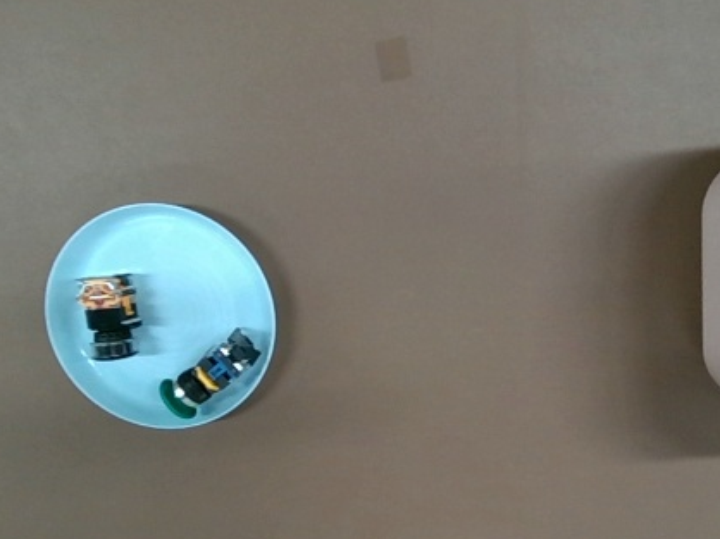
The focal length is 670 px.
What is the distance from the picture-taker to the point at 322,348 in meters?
0.554

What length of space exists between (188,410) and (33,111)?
26.3 centimetres

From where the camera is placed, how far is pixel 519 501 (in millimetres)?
558

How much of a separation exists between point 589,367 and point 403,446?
170 mm

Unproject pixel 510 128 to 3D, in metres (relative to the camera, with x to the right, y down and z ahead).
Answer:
(0.116, -0.108, 0.515)

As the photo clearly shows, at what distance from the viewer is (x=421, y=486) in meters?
0.564

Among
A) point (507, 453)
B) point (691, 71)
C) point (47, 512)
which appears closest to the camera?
point (691, 71)

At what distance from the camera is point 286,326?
55.4 centimetres

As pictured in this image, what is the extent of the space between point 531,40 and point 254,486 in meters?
0.429

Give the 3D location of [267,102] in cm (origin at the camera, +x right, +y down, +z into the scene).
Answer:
(-7.0, -12.7, 52.9)

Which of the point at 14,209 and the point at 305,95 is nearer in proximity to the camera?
the point at 305,95

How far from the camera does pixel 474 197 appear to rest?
0.525 m

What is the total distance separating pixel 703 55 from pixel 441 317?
281 millimetres

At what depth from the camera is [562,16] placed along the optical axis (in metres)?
0.501

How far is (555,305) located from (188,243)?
29.9 centimetres

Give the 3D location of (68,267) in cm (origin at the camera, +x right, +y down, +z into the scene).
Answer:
(-23.2, 0.0, 55.1)

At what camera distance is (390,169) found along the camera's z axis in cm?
52.8

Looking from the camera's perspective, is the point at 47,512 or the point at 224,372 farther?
the point at 47,512

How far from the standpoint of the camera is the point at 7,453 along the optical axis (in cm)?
59.3

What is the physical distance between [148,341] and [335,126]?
0.766 ft

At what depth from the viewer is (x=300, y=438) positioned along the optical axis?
567 mm

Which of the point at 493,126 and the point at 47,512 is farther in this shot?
the point at 47,512

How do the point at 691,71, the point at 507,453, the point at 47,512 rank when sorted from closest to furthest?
the point at 691,71, the point at 507,453, the point at 47,512
